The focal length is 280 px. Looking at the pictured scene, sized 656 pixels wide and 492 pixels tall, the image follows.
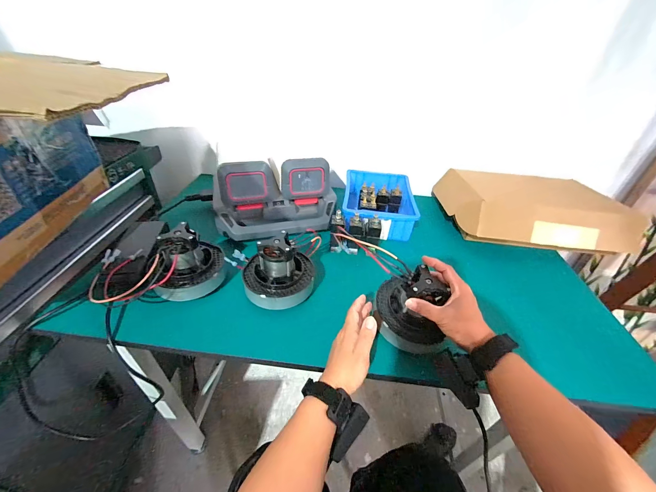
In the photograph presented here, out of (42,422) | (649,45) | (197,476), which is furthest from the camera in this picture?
(197,476)

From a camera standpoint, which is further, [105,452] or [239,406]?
[239,406]

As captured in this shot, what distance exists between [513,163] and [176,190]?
1192mm

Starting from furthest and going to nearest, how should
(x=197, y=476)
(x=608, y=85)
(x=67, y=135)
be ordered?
(x=197, y=476) > (x=608, y=85) > (x=67, y=135)

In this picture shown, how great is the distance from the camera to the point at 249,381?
1.082m

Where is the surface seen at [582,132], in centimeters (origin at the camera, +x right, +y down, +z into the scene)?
(76.1, -34.1, 82.7)

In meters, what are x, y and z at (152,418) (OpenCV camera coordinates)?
(-0.504, 0.496, 0.792)

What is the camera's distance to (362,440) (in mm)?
985

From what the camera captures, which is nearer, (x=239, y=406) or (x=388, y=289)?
(x=388, y=289)

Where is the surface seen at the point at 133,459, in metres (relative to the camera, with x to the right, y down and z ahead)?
(-0.532, 0.583, 0.755)

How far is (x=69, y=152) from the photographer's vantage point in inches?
16.62

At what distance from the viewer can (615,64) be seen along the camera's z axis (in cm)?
71.6

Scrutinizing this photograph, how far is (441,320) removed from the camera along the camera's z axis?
1.238ft

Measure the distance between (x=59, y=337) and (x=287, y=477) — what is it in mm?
527

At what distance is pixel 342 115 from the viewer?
3.450 ft

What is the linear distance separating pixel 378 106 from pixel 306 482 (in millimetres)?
1090

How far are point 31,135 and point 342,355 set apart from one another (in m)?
0.493

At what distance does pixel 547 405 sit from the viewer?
0.977ft

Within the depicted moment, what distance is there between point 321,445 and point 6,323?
522 millimetres

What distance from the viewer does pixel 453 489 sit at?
1.562ft

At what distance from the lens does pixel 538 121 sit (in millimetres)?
874

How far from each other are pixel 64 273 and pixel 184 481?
2.415ft

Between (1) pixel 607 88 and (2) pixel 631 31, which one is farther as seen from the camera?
(1) pixel 607 88
